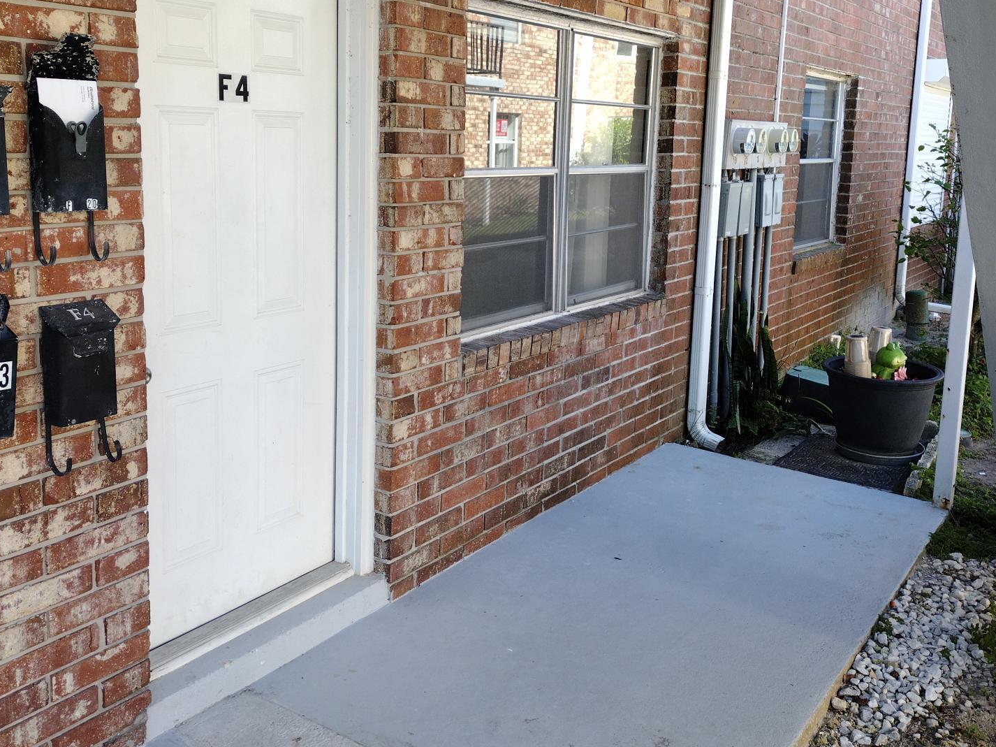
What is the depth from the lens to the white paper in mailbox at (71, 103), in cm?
230.3
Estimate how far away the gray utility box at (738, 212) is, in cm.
574.6
